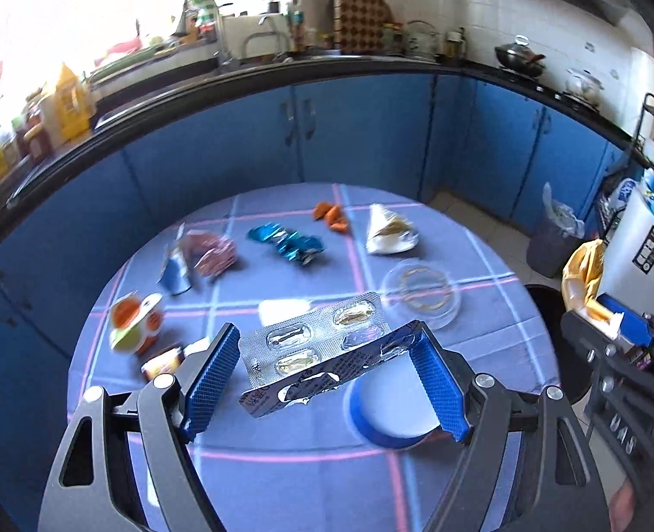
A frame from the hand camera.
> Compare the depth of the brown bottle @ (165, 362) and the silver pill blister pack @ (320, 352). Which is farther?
The brown bottle is the more distant one.
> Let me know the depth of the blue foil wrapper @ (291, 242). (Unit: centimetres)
Estimated at 30.0 centimetres.
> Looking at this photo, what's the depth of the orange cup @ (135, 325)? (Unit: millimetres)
214 millimetres or so.
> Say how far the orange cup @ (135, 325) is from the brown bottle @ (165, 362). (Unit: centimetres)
Looks like 7.2 centimetres.
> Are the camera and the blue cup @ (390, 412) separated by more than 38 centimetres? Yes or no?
no
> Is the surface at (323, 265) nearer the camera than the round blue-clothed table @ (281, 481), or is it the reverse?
Looks like the round blue-clothed table @ (281, 481).
